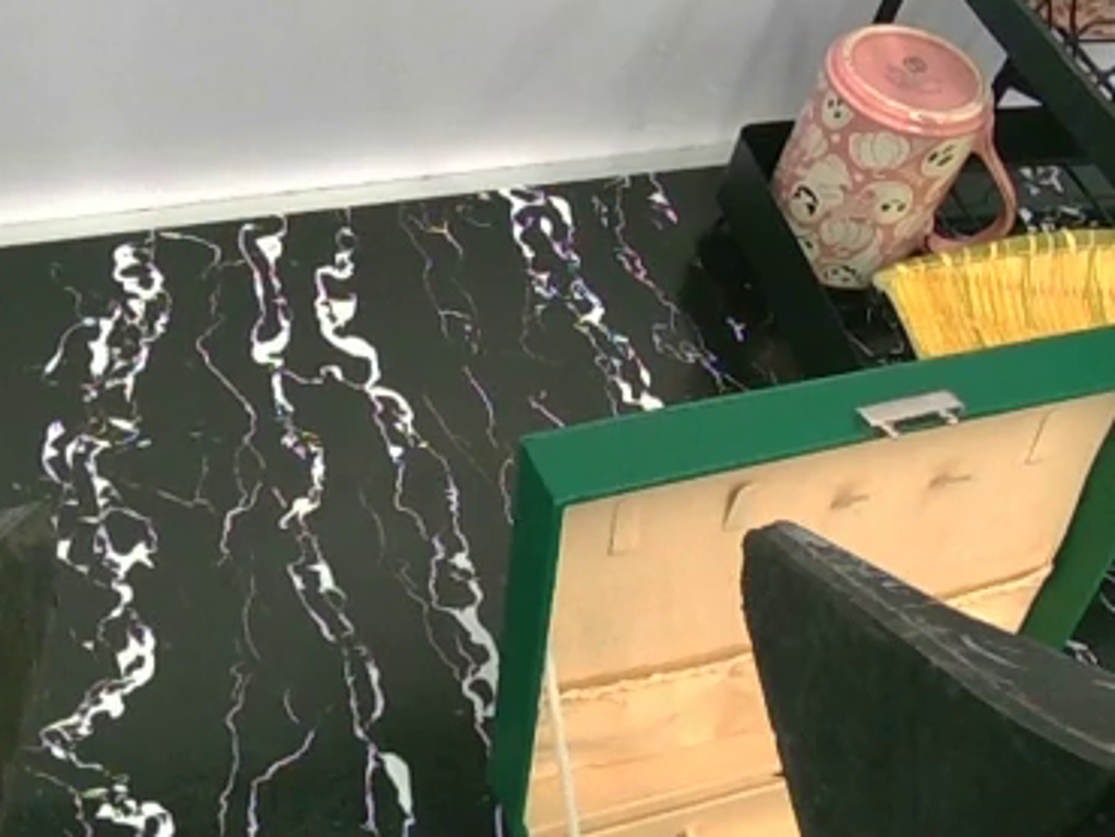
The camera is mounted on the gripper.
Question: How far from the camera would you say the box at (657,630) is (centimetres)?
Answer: 40.5 cm

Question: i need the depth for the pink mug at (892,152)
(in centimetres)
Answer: 58.3 cm

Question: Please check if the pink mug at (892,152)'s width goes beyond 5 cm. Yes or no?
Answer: yes

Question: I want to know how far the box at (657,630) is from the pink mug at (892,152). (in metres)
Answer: 0.309 m

